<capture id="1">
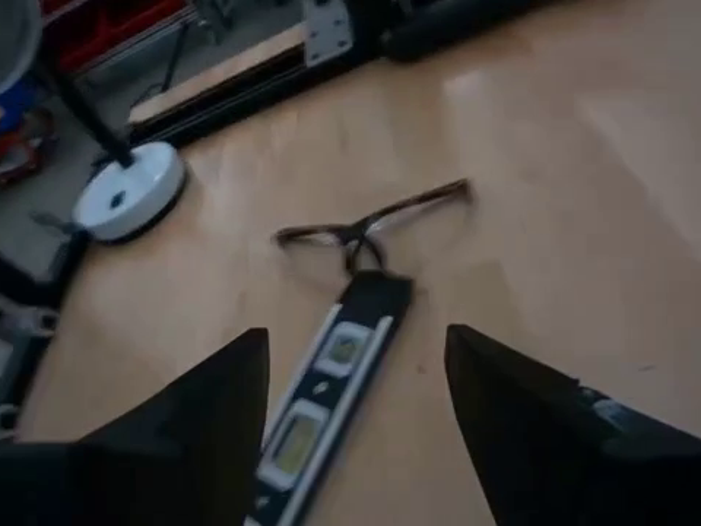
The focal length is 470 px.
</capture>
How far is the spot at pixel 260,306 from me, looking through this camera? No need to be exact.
I'd say 339 millimetres.
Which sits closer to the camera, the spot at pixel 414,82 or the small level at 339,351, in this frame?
The small level at 339,351, by the look of it.
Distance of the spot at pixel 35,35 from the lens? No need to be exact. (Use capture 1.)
359 millimetres from the camera.
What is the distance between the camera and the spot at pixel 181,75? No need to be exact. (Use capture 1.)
2930 millimetres, roughly.
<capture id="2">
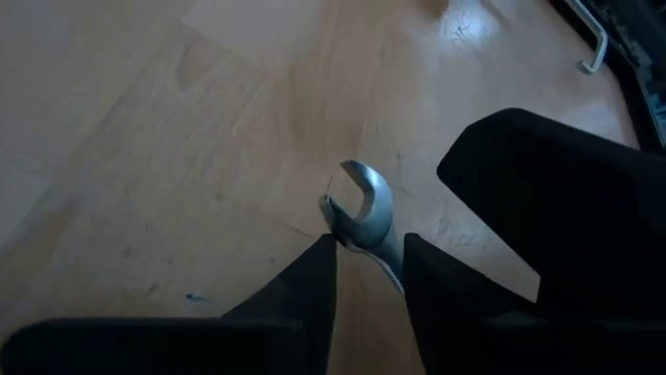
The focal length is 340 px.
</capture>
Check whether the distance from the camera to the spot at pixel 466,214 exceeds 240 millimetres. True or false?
False
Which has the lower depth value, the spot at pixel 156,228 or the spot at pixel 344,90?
It's the spot at pixel 156,228.
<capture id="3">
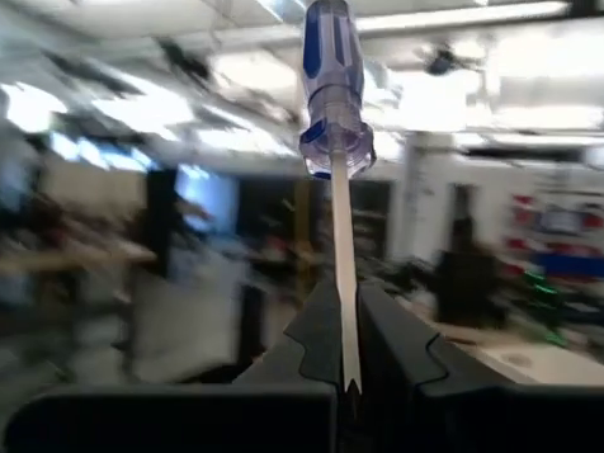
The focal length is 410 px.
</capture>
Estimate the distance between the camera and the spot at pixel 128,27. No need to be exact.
Somewhere near 3711 millimetres.
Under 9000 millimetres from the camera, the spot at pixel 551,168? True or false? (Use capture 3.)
True
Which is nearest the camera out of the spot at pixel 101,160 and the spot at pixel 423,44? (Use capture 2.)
The spot at pixel 101,160, by the look of it.
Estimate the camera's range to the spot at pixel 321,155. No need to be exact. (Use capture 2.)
It's about 141 millimetres away.
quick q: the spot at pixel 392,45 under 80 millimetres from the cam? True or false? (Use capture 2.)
False
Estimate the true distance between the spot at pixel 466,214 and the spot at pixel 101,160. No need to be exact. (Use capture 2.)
My estimate is 162 millimetres.
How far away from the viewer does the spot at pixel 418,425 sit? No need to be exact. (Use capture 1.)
Depth: 245 millimetres.
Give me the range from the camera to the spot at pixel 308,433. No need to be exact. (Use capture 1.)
The depth is 249 millimetres.
